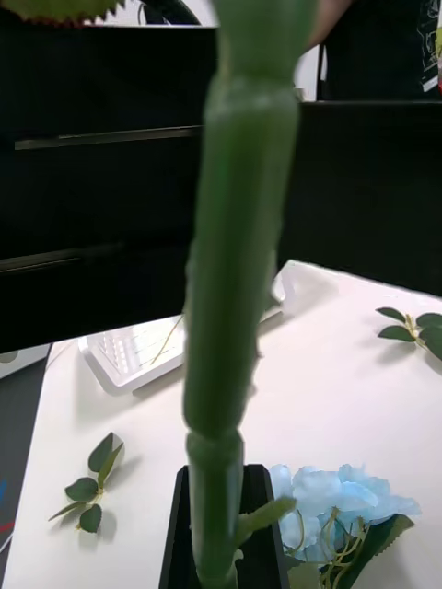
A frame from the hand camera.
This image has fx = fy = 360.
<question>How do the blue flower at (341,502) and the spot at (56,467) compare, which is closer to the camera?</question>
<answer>the blue flower at (341,502)</answer>
